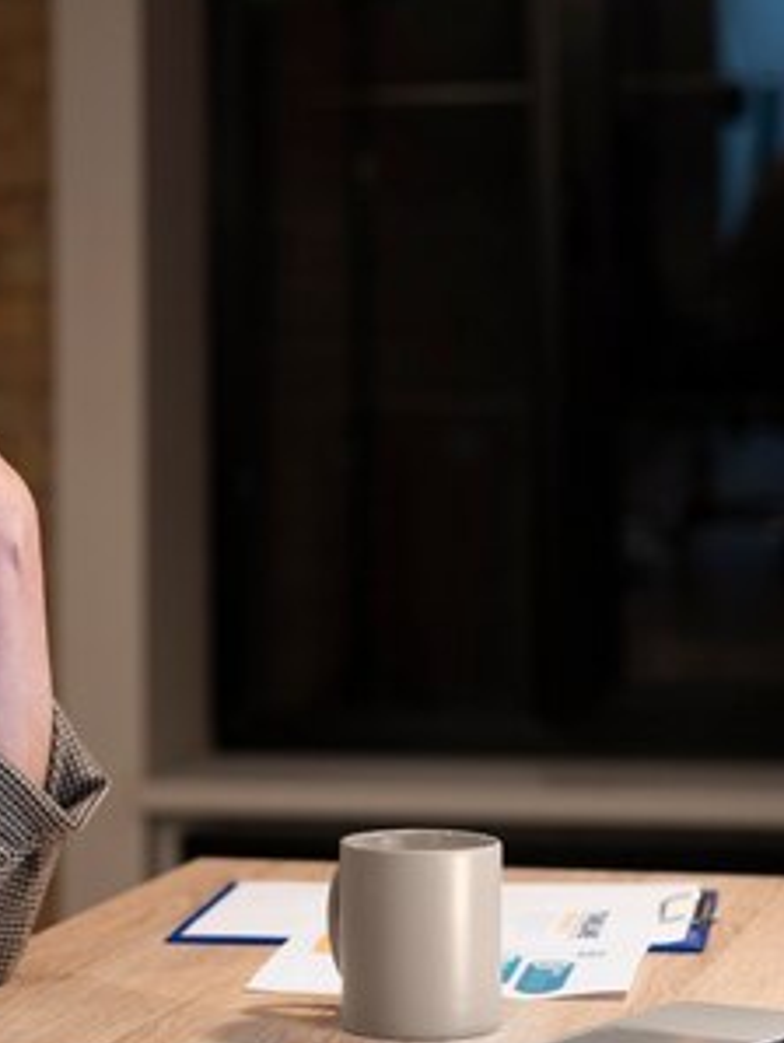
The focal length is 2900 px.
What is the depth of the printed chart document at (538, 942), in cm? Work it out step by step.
Edges: (284, 942), (686, 942)
True size ≈ 28.5 cm
Size in the image = 686 - 284 = 402 px
Distance = focal length × true size / size in the image = 2900 × 28.5 / 402 = 205.6 cm
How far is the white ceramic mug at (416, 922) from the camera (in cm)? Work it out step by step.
Edges: (416, 829), (416, 1041)
True size ≈ 12.8 cm
Size in the image = 1041 - 829 = 212 px
Distance = focal length × true size / size in the image = 2900 × 12.8 / 212 = 175.1 cm
